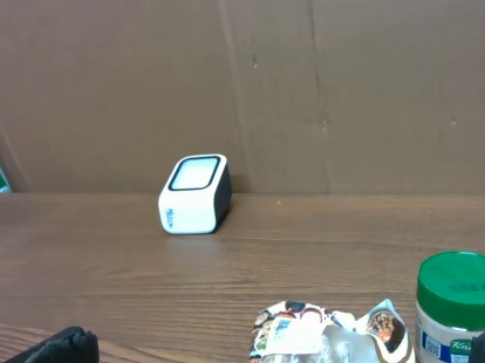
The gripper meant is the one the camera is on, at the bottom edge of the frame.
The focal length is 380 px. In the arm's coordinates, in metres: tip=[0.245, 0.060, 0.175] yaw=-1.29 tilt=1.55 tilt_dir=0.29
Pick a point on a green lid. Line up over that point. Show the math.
Green lid: pixel (465, 281)
Where the gripper would land: below the picture
Offset right in the picture ≈ 0.110 m
Offset up in the picture ≈ 0.151 m
Picture right, in the arm's axes = (cos(yaw), sin(yaw)) = (cos(-1.29), sin(-1.29)) = (0.277, -0.961)
Picture up, in the arm's axes = (-sin(yaw), cos(yaw)) = (0.961, 0.277)
Move = offset right × picture right + offset up × picture up = 0.110 × (0.277, -0.961) + 0.151 × (0.961, 0.277) = (0.176, -0.064) m
Goal = tip + move = (0.245, 0.060) + (0.176, -0.064) = (0.421, -0.004) m
Distance to move = √(0.176² + (-0.064)²) = 0.187 m
Lined up before moving (within 0.02 m)? 0.187 ≥ 0.02, so no
